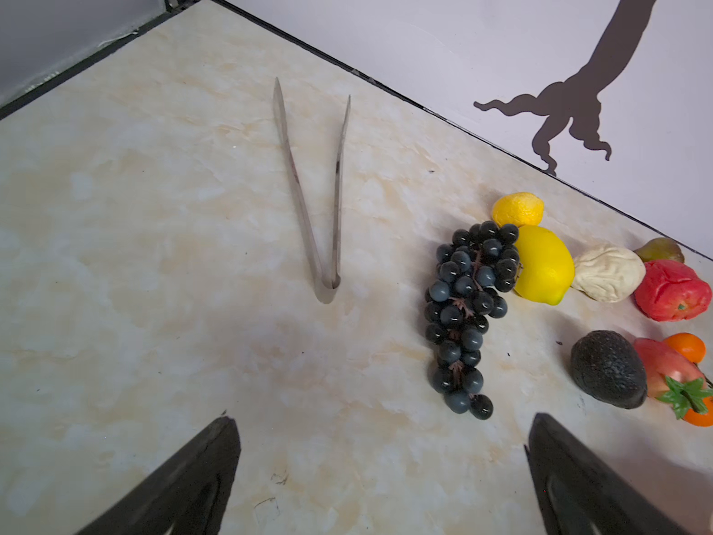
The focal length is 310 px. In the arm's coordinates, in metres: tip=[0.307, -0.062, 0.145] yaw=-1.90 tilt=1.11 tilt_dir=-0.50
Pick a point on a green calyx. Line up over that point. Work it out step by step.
Green calyx: pixel (686, 395)
Going straight down, the gripper lands at: (309, 465)
Gap right in the picture ~ 0.361 m
Gap up in the picture ~ 0.058 m
Picture right, in the arm's axes = (cos(yaw), sin(yaw)) = (cos(-1.90), sin(-1.90)) = (-0.323, -0.946)
Picture up, in the arm's axes = (-sin(yaw), cos(yaw)) = (0.946, -0.323)
Move = gap right * picture right + gap up * picture up = 0.361 * (-0.323, -0.946) + 0.058 * (0.946, -0.323) = (-0.062, -0.360) m
New position = tip + move = (0.307, -0.062) + (-0.062, -0.360) = (0.245, -0.422) m
Distance to move = sqrt((-0.062)**2 + (-0.360)**2) = 0.365 m
Lined up to begin with (within 0.02 m)? 0.365 >= 0.02, so no
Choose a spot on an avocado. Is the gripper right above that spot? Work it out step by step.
Avocado: pixel (607, 369)
Going straight down, the gripper lands at: (309, 465)
Gap right in the picture ~ 0.248 m
Gap up in the picture ~ 0.069 m
Picture right, in the arm's axes = (cos(yaw), sin(yaw)) = (cos(-1.90), sin(-1.90)) = (-0.323, -0.946)
Picture up, in the arm's axes = (-sin(yaw), cos(yaw)) = (0.946, -0.323)
Move = gap right * picture right + gap up * picture up = 0.248 * (-0.323, -0.946) + 0.069 * (0.946, -0.323) = (-0.015, -0.257) m
New position = tip + move = (0.307, -0.062) + (-0.015, -0.257) = (0.292, -0.319) m
Distance to move = sqrt((-0.015)**2 + (-0.257)**2) = 0.257 m
Lined up (within 0.02 m)? 0.257 >= 0.02, so no
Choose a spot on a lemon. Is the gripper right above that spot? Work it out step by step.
Lemon: pixel (546, 276)
Going straight down, the gripper lands at: (309, 465)
Gap right in the picture ~ 0.204 m
Gap up in the picture ~ 0.147 m
Picture right, in the arm's axes = (cos(yaw), sin(yaw)) = (cos(-1.90), sin(-1.90)) = (-0.323, -0.946)
Picture up, in the arm's axes = (-sin(yaw), cos(yaw)) = (0.946, -0.323)
Move = gap right * picture right + gap up * picture up = 0.204 * (-0.323, -0.946) + 0.147 * (0.946, -0.323) = (0.073, -0.240) m
New position = tip + move = (0.307, -0.062) + (0.073, -0.240) = (0.380, -0.302) m
Distance to move = sqrt(0.073**2 + (-0.240)**2) = 0.251 m
Lined up (within 0.02 m)? 0.251 >= 0.02, so no
